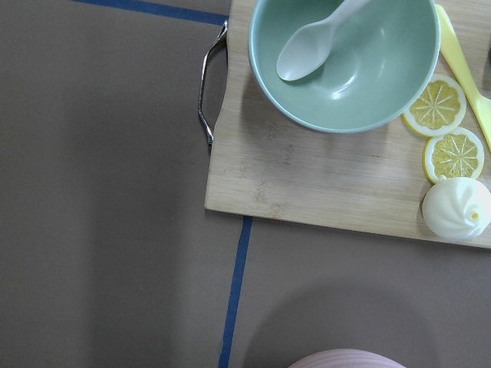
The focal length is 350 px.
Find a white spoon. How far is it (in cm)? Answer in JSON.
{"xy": [305, 51], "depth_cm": 29.4}
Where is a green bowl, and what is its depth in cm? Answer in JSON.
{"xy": [379, 67], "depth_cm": 29.4}
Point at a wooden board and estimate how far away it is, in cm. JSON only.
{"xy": [277, 169], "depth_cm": 33.4}
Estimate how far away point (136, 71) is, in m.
0.34
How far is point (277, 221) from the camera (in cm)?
34.8
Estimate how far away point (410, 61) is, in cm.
27.4
